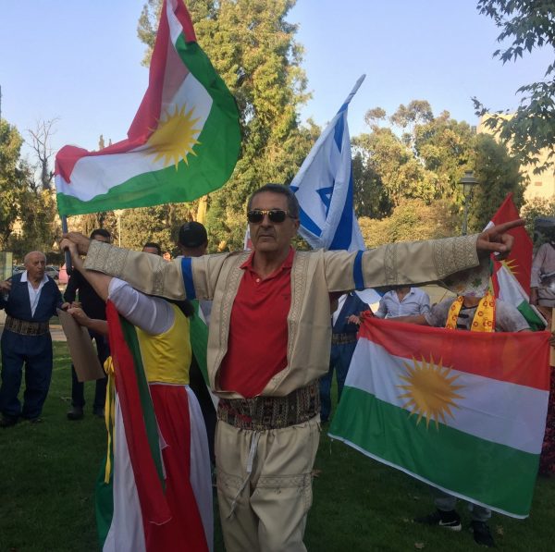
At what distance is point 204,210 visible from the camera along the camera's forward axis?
30234 millimetres

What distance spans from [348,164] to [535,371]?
2702 millimetres

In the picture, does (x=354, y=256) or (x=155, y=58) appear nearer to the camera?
(x=354, y=256)

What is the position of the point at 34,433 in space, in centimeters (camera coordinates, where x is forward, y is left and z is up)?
(735, 273, -177)

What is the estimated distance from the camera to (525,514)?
4398 millimetres

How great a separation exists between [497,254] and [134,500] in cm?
229

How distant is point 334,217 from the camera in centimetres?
603

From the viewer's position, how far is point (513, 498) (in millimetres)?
4441

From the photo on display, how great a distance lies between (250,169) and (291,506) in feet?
90.3

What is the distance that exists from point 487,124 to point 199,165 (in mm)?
8875

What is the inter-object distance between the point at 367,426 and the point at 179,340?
2097mm

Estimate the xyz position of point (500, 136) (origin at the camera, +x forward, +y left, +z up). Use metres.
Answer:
(11.26, -3.84, 2.40)

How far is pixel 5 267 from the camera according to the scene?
75.8ft

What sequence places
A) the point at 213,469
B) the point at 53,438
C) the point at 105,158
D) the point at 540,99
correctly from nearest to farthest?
the point at 105,158 < the point at 213,469 < the point at 53,438 < the point at 540,99

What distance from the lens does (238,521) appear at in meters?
2.97

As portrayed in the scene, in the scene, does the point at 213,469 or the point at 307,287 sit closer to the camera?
the point at 307,287

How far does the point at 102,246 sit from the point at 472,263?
5.32ft

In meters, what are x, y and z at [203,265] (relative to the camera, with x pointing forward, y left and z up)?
(3.14, 0.35, 0.05)

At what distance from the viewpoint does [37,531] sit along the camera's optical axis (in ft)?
15.6

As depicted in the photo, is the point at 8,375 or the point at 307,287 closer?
the point at 307,287

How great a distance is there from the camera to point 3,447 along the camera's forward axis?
22.3ft

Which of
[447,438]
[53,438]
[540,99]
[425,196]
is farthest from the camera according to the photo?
[425,196]

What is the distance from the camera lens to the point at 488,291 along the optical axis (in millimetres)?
4926
